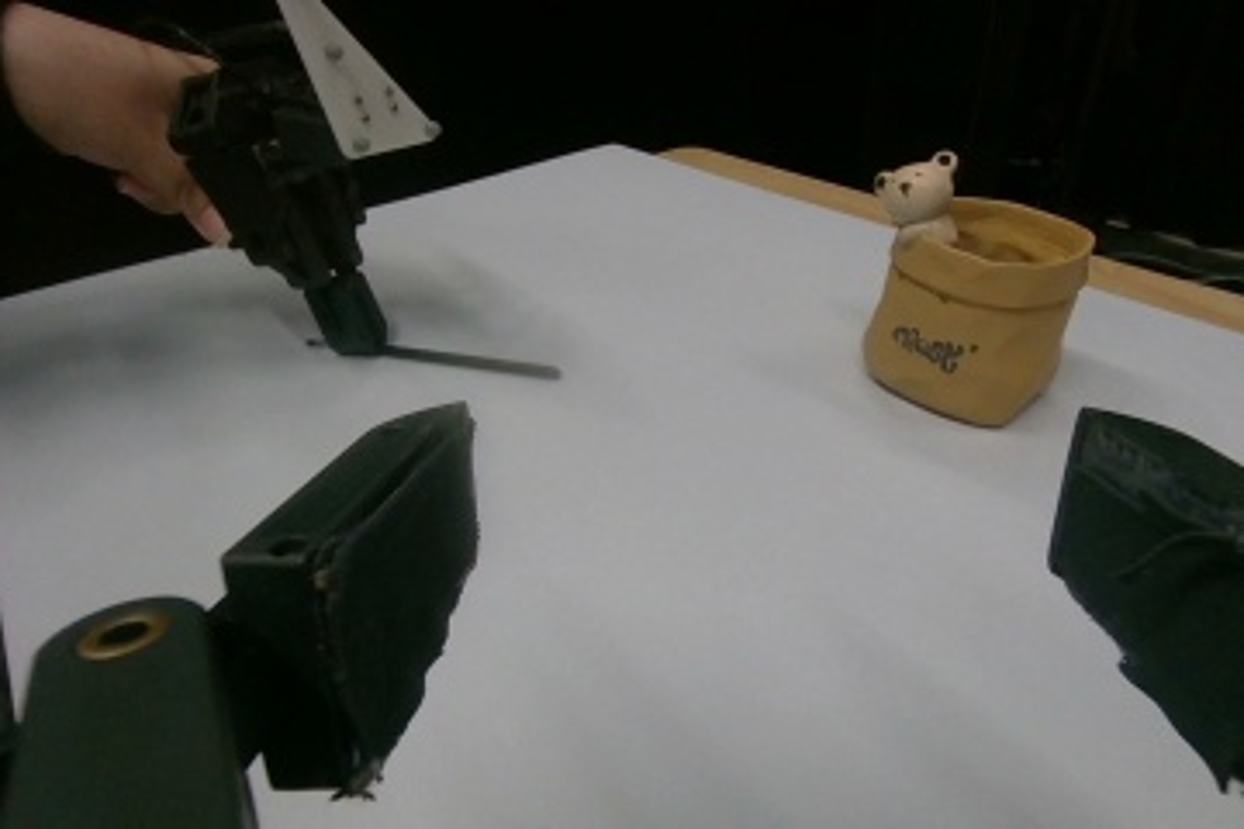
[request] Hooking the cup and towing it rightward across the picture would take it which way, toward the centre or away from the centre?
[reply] Away from the centre
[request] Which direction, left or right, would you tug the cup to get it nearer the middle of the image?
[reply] Left
